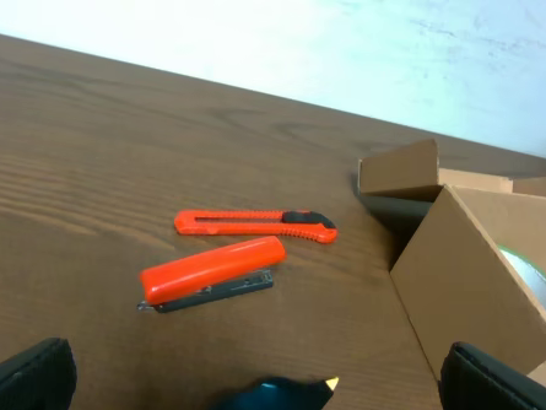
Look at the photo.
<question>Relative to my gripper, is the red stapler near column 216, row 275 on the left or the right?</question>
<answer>left</answer>
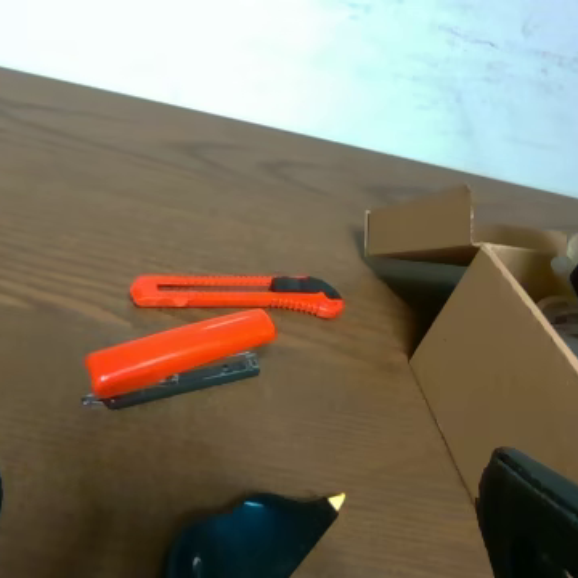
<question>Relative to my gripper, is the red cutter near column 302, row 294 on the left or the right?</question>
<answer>right</answer>
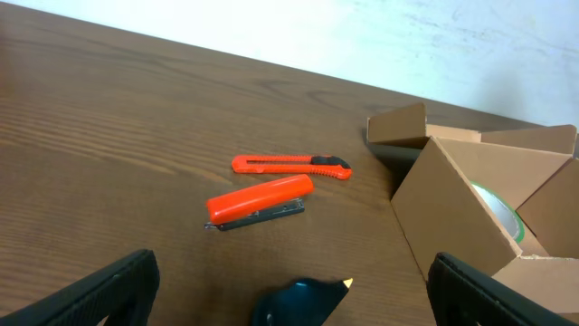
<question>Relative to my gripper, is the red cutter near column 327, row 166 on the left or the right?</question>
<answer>right</answer>
